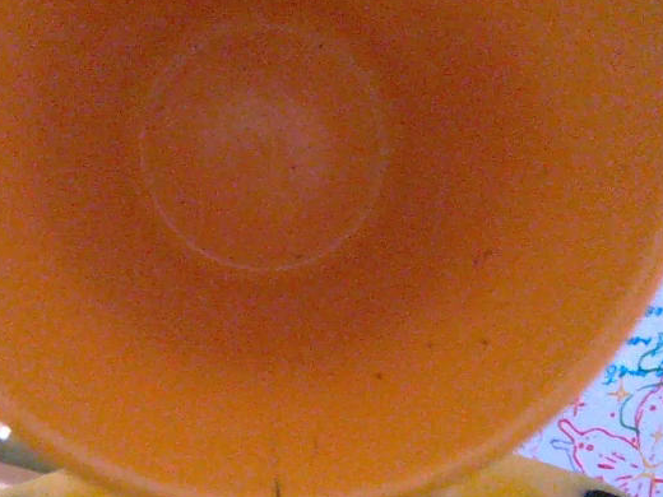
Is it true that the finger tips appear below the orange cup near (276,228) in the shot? Yes.
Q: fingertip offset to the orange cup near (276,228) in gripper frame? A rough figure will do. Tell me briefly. Shift 0.01 m to the left, 0.02 m up and 0.06 m forward.
